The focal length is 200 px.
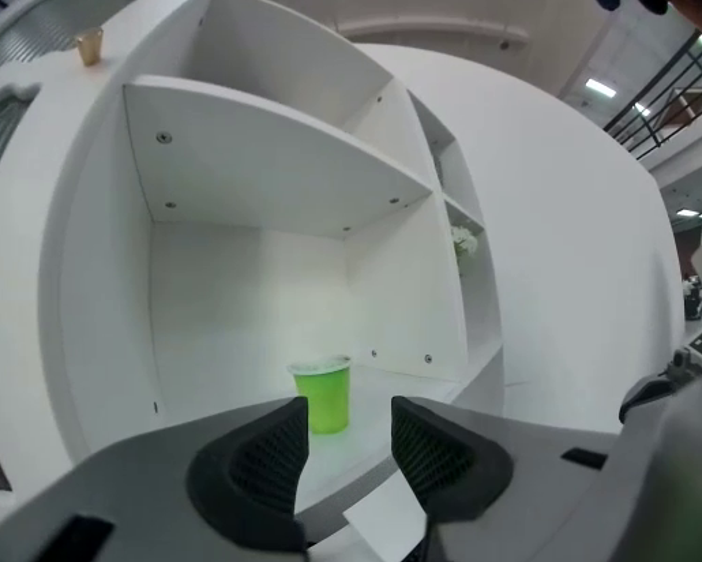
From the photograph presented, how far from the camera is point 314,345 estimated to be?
1.303 ft

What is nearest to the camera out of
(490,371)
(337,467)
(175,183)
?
(337,467)

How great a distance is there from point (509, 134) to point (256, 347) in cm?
98.7

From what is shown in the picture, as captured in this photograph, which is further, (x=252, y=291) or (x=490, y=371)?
(x=490, y=371)

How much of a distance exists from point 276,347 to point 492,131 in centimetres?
97.5

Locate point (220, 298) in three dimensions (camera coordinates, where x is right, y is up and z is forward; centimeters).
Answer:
(-21.5, -2.5, 30.3)

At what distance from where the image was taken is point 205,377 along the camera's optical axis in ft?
0.862

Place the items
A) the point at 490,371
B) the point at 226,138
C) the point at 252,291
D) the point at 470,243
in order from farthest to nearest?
the point at 490,371, the point at 470,243, the point at 252,291, the point at 226,138

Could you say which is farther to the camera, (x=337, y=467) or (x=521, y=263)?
(x=521, y=263)

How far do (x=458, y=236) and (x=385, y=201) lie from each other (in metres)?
0.168

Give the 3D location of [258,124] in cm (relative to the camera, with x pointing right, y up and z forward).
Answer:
(-8.2, 14.3, 15.4)

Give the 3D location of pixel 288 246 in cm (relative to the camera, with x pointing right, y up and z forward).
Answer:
(-12.5, 7.1, 39.9)

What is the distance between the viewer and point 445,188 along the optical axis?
0.582m

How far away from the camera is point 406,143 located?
35.2 cm

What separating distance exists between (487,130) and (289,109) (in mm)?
831

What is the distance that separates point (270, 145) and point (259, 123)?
3.0cm

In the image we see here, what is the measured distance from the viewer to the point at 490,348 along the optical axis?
40.8cm

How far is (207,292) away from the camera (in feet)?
0.957

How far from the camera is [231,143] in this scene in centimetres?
16.7

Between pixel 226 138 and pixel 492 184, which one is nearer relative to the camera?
pixel 226 138

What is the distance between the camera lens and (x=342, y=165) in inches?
9.23

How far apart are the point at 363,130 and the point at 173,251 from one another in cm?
47.1

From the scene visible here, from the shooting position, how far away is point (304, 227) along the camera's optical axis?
15.58 inches
